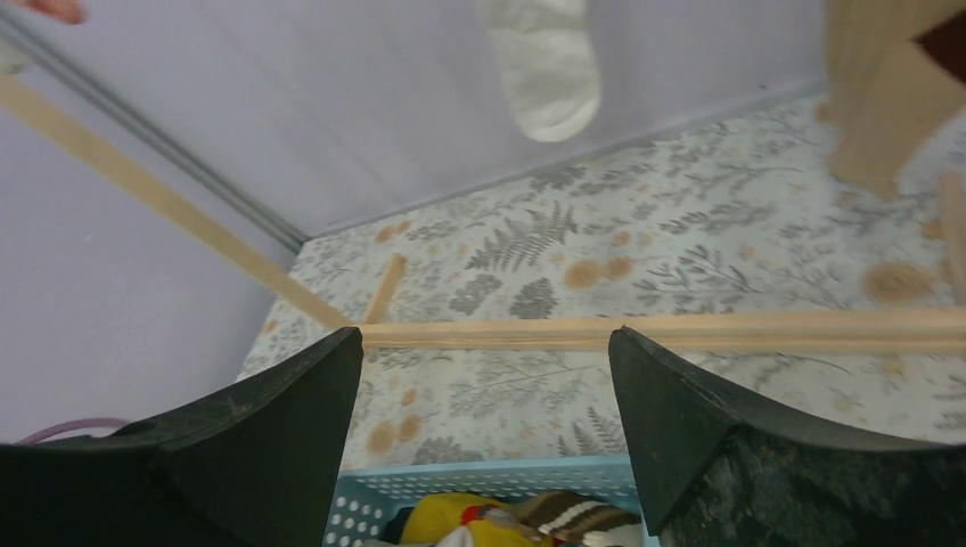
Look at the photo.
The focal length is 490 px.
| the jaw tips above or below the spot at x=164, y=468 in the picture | above |
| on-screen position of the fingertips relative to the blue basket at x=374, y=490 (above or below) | above |
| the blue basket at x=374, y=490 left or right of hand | left |
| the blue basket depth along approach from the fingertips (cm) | 6 |
